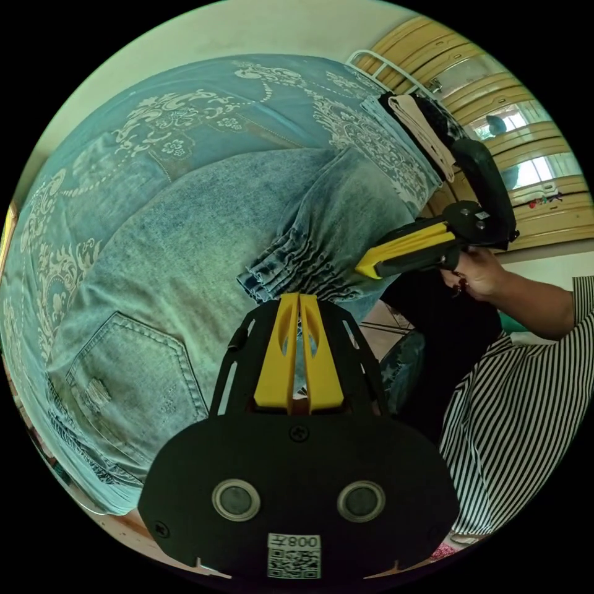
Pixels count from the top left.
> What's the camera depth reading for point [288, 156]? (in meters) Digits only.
0.261
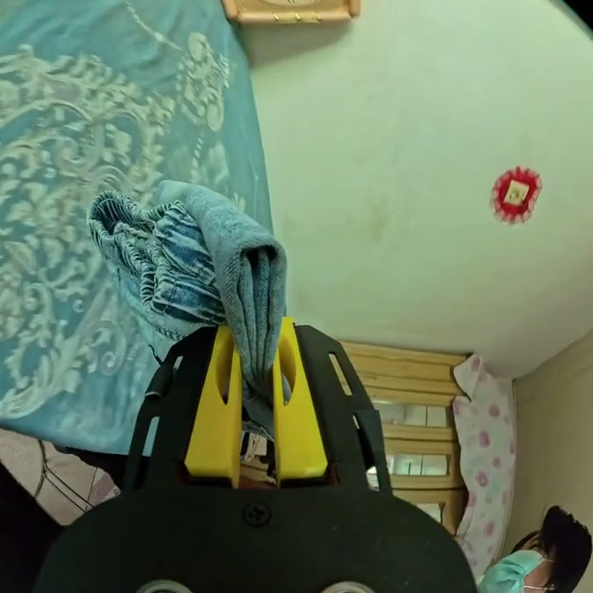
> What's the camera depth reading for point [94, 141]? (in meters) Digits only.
0.257
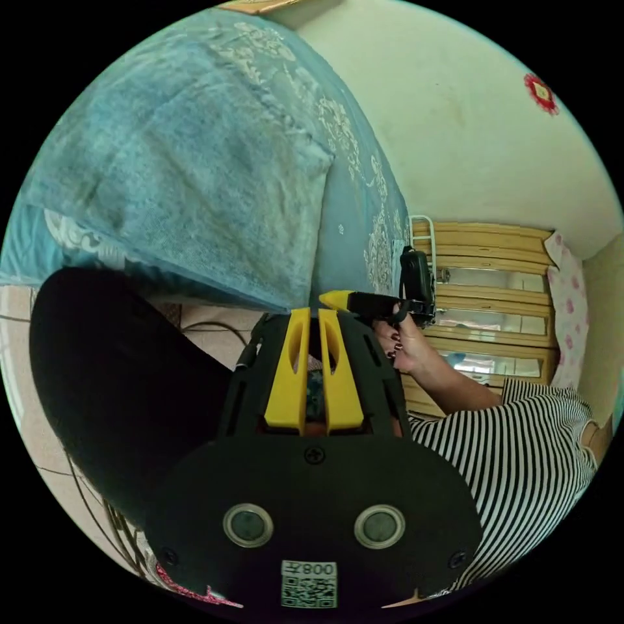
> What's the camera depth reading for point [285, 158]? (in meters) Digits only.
0.261
